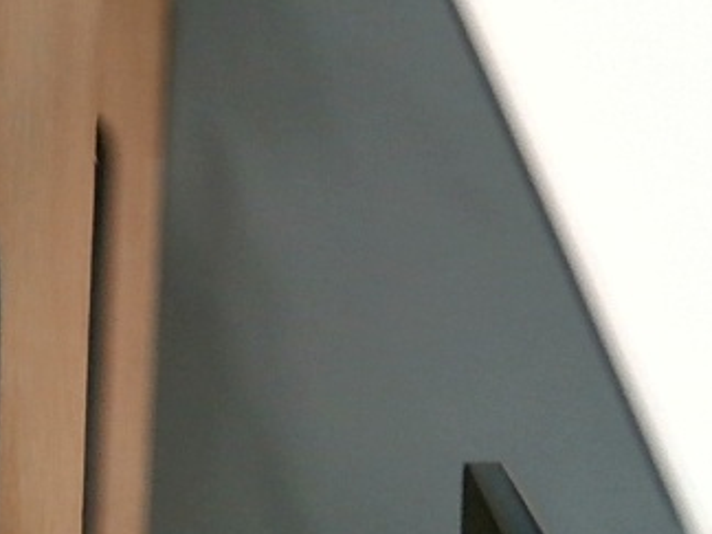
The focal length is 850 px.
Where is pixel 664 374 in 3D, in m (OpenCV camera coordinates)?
(0.128, 0.044, 0.376)

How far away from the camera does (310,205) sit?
39.1 cm

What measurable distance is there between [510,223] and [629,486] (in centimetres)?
12.5

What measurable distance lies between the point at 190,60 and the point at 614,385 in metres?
0.238

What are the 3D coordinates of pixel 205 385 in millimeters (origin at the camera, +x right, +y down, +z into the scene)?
(-75, 58, 418)

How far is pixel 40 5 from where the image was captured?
0.600ft

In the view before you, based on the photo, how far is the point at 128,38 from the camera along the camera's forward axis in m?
0.348

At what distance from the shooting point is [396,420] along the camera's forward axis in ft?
1.323

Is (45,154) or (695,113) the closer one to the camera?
(45,154)

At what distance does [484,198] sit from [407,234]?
3.7cm

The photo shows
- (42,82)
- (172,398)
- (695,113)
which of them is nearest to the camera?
(42,82)

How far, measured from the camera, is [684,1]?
1.137 ft

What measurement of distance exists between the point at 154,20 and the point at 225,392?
0.181 m

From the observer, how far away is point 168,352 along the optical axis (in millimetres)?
419

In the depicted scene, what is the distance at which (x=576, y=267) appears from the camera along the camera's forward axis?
14.74 inches

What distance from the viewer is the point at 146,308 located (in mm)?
404

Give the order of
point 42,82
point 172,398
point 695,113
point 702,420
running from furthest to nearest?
point 172,398
point 702,420
point 695,113
point 42,82

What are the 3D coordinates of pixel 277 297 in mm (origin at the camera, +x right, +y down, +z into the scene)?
(-37, 14, 403)

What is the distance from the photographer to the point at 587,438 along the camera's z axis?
0.389 metres

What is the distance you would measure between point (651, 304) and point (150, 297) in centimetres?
22.5

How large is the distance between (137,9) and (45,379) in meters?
0.209

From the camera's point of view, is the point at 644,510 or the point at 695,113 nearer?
the point at 695,113

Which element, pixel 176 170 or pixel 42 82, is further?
pixel 176 170
